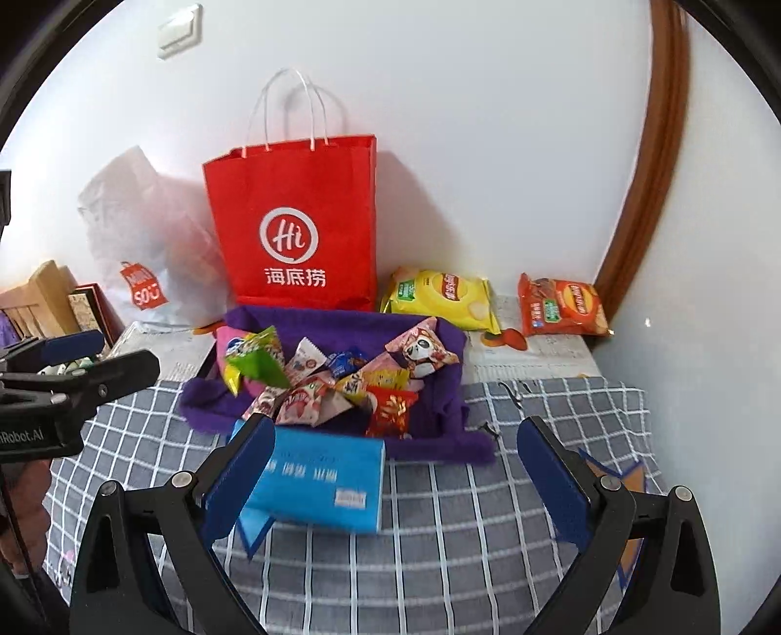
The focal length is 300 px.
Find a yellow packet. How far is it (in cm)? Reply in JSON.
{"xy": [462, 301], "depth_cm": 46.9}
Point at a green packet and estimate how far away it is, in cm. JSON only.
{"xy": [258, 358], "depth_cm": 28.2}
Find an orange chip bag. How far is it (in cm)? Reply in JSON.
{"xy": [565, 307], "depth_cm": 47.5}
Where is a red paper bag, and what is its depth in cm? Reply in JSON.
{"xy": [291, 206], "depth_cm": 33.7}
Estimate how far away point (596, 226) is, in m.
0.450
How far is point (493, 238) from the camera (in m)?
0.483
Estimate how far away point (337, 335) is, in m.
0.442
